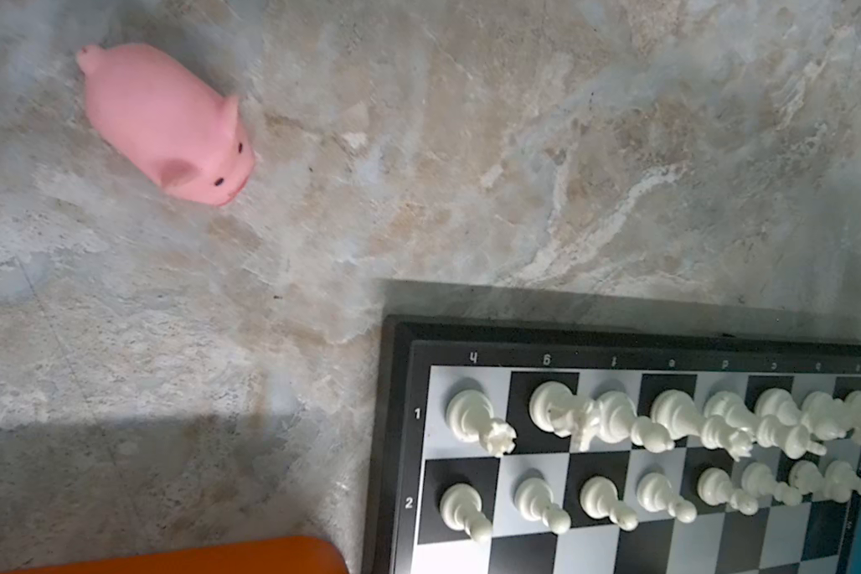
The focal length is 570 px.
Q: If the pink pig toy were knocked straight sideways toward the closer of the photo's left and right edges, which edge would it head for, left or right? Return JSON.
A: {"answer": "left"}
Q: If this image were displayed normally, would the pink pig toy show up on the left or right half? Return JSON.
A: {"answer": "left"}
